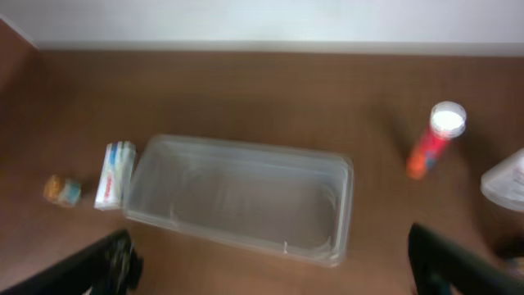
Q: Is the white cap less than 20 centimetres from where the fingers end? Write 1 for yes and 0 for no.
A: 0
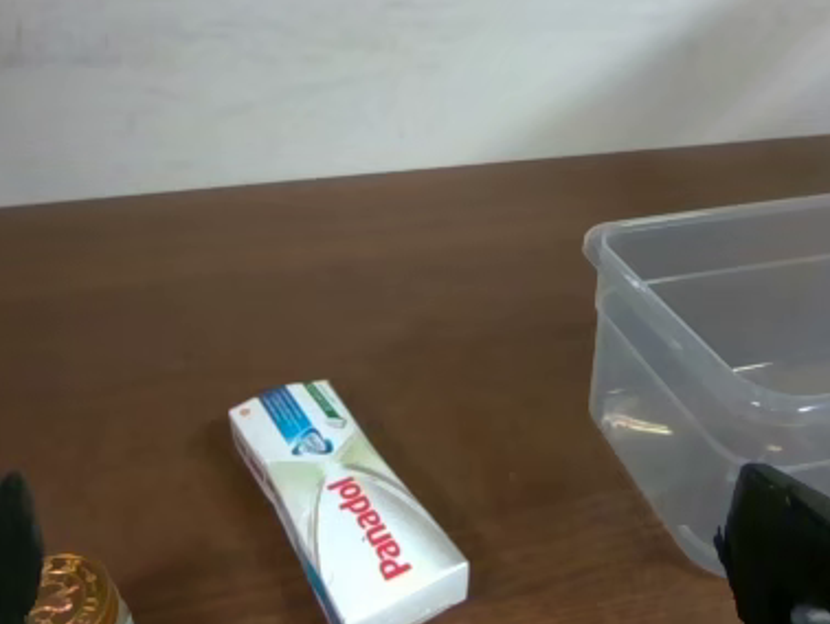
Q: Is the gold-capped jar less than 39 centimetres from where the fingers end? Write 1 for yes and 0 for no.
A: 1
